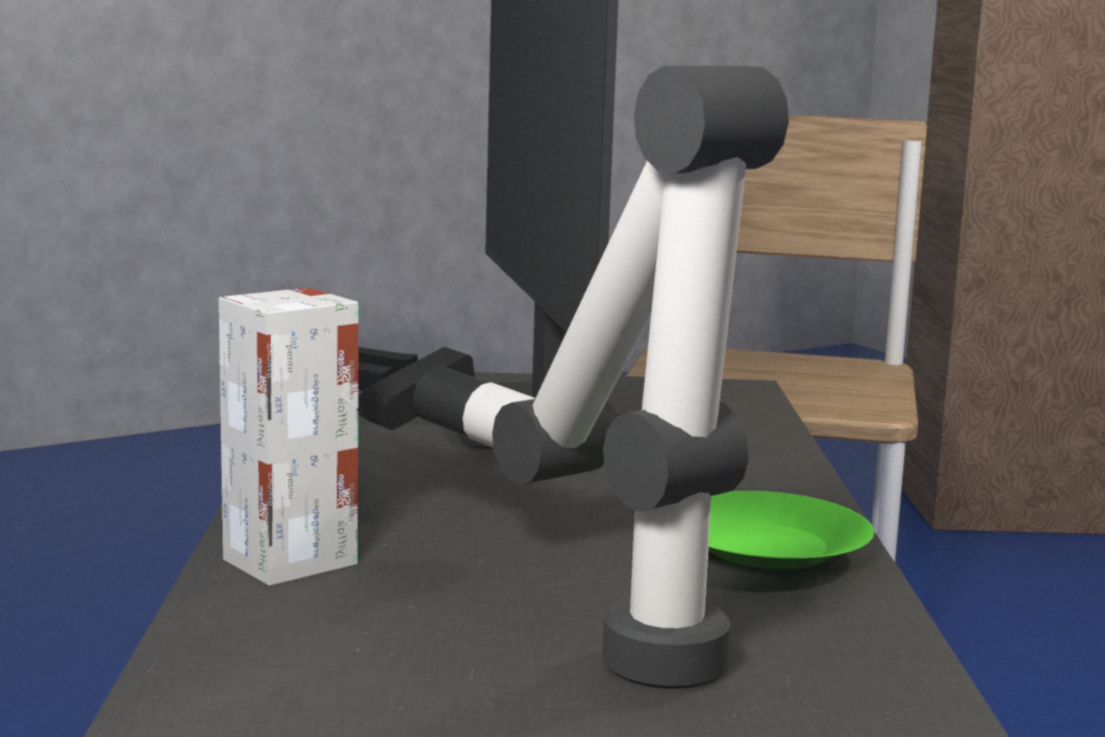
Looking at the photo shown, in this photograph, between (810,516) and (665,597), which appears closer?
(665,597)

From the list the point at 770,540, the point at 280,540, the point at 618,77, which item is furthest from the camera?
the point at 618,77

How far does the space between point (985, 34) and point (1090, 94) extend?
0.23 m

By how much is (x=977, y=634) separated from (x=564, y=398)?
5.761 ft

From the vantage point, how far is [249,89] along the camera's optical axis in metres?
3.65

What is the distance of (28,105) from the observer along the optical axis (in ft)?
11.11

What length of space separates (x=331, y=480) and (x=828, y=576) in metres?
0.38

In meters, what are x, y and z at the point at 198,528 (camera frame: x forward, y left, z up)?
(3.052, 0.685, -0.309)

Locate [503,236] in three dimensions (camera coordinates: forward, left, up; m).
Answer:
(1.709, 0.053, 0.143)

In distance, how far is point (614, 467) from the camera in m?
0.98

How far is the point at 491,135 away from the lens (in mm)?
1772

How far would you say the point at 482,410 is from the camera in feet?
3.93

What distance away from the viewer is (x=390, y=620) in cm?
107.2

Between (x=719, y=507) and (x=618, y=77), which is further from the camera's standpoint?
(x=618, y=77)

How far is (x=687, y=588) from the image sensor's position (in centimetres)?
98.2

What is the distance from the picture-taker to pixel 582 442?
116.0cm

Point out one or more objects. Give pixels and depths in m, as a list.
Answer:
- box (289, 432): 1.112 m
- monitor (550, 159): 1.469 m

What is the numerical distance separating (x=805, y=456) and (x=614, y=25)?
18.54 inches
